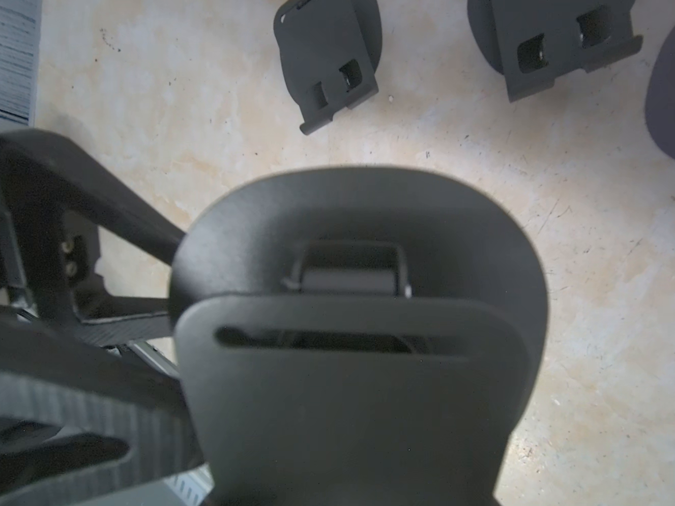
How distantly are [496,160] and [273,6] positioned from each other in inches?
7.98

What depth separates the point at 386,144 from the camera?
24.9 cm

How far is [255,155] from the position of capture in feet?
0.996

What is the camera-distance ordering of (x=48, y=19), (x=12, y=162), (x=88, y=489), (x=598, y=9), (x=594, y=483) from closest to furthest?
(x=88, y=489)
(x=12, y=162)
(x=598, y=9)
(x=594, y=483)
(x=48, y=19)

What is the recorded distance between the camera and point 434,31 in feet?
0.752

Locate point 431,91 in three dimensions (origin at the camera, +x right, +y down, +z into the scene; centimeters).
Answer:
(6.2, -9.8, 23.3)

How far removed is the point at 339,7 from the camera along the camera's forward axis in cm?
24.0

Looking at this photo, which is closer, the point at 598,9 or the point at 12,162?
the point at 12,162

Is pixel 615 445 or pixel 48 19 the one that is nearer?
pixel 615 445

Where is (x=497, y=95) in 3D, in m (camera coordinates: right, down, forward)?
(0.099, -0.089, 0.214)

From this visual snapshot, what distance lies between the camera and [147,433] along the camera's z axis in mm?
70

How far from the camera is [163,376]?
77 mm

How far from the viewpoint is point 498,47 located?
0.208 metres

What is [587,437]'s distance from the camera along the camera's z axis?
0.660 feet

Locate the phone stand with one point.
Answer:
(357, 386)

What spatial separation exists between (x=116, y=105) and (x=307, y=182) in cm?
40.8

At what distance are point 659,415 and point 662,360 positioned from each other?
31 mm

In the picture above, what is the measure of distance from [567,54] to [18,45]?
57.6cm
